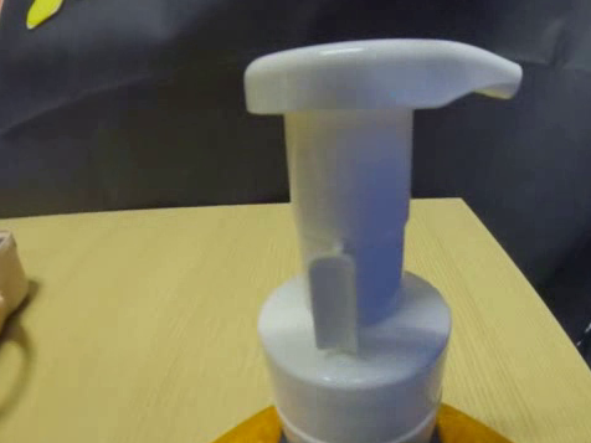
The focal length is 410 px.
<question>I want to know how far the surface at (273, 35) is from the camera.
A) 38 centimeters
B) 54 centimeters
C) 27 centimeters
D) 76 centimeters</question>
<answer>A</answer>
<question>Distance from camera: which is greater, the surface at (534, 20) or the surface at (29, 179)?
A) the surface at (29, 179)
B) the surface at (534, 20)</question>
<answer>A</answer>
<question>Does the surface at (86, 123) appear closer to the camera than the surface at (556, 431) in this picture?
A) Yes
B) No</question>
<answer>B</answer>
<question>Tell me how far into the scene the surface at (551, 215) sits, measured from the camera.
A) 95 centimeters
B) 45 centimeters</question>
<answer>B</answer>
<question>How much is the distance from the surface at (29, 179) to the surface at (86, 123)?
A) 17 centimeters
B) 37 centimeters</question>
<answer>A</answer>
